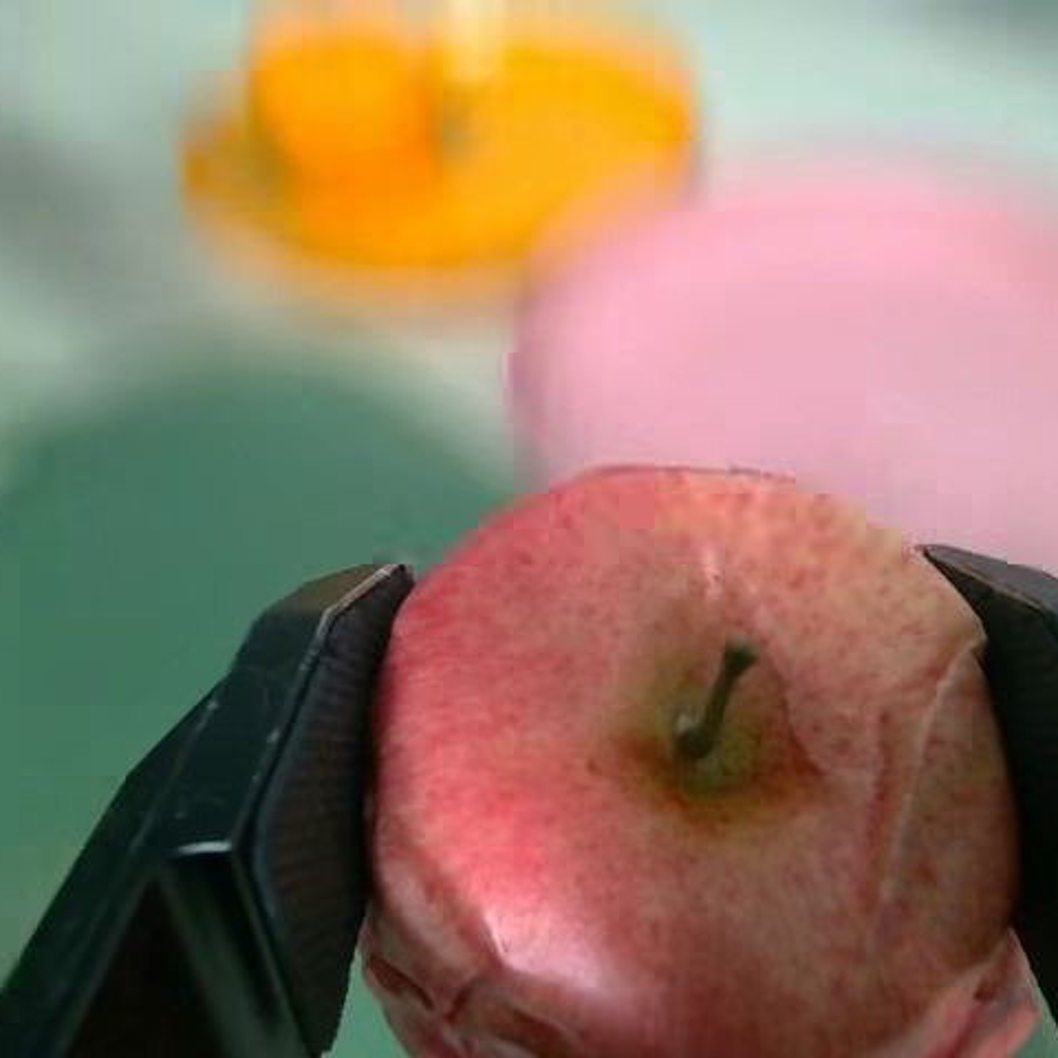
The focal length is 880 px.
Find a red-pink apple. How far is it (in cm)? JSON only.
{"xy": [607, 882], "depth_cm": 6.7}
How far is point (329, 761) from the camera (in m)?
0.069
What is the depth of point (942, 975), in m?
0.065
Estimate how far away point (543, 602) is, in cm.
8.1
